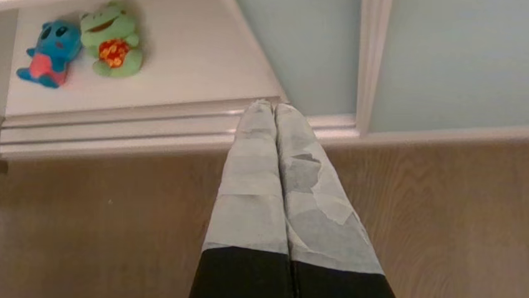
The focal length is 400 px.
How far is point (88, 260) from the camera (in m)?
0.997
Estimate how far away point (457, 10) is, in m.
0.345
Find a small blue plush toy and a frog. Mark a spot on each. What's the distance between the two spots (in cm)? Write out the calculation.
Small blue plush toy: pixel (56, 50), depth ≈ 95.1 cm
Frog: pixel (109, 27), depth ≈ 92.9 cm
Difference in the image plane ≈ 14.3 cm
Depth difference = 95.1 − 92.9 = 2.2 cm
Total distance = √(difference in the image plane² + depth difference²) = √(14.3² + 2.2²) = 14.5 cm
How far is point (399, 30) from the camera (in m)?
0.382
